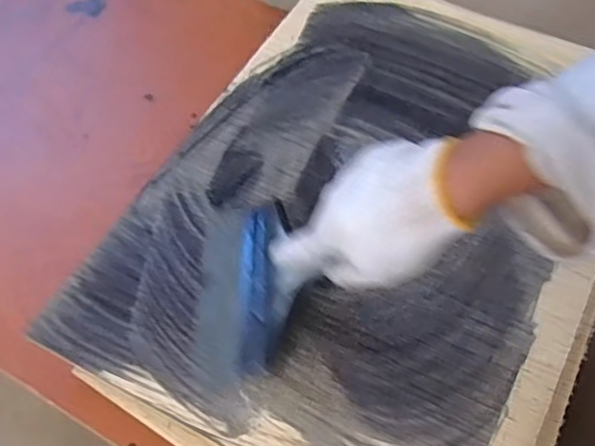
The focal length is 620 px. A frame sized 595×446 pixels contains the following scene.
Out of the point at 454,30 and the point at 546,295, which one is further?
the point at 454,30

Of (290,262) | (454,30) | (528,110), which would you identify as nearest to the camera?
(528,110)

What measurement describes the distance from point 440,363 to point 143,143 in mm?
422

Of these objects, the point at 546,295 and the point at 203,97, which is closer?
the point at 546,295

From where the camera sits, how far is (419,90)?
26.63 inches

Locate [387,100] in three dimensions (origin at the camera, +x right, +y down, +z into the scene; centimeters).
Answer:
(10.0, -13.3, 67.7)

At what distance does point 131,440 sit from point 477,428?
0.971 feet

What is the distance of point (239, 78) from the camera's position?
0.70 meters

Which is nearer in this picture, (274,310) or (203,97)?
(274,310)

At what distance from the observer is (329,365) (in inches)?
20.38

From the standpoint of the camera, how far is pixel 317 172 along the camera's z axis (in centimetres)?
62.6

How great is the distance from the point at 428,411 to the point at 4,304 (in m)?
0.42

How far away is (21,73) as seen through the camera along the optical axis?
0.80 meters

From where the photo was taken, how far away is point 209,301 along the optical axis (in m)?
0.56

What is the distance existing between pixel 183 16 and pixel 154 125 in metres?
0.18

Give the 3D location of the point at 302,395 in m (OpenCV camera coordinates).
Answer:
(0.005, 0.143, 0.506)

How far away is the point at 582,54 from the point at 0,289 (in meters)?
0.67

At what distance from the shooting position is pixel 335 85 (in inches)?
26.96

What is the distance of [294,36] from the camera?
73.2 centimetres

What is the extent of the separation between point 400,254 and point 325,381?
16.1cm

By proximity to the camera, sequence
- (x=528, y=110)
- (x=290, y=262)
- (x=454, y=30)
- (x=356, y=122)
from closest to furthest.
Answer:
(x=528, y=110), (x=290, y=262), (x=356, y=122), (x=454, y=30)

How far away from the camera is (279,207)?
0.56 meters

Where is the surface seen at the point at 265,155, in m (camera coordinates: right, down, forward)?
(-0.031, -0.068, 0.643)
